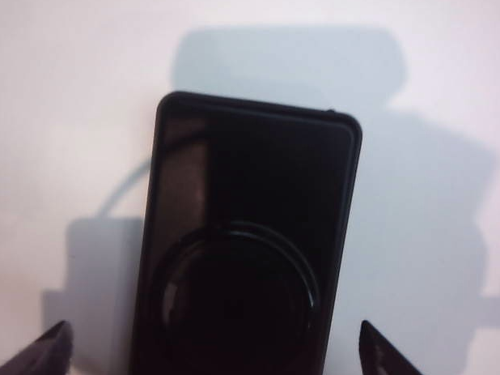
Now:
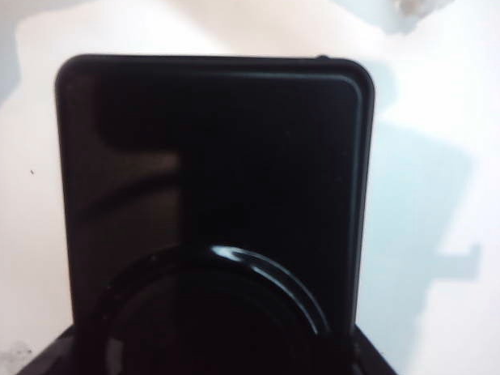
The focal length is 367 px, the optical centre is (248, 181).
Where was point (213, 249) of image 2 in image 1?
moved
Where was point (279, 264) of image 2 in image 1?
moved
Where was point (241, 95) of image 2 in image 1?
moved
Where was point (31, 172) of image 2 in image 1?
out of view
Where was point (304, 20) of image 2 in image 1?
out of view
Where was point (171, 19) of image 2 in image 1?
out of view
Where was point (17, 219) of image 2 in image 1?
out of view
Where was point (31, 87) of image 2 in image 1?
out of view
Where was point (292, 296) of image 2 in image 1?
moved
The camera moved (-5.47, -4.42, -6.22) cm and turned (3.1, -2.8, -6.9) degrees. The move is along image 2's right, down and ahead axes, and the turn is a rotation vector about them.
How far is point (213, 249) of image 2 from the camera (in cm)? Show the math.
In image 1: it moved, so can't triangulate
Depth ≈ 8.0 cm
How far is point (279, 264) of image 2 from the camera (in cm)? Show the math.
In image 1: it moved, so can't triangulate
Depth ≈ 8.0 cm
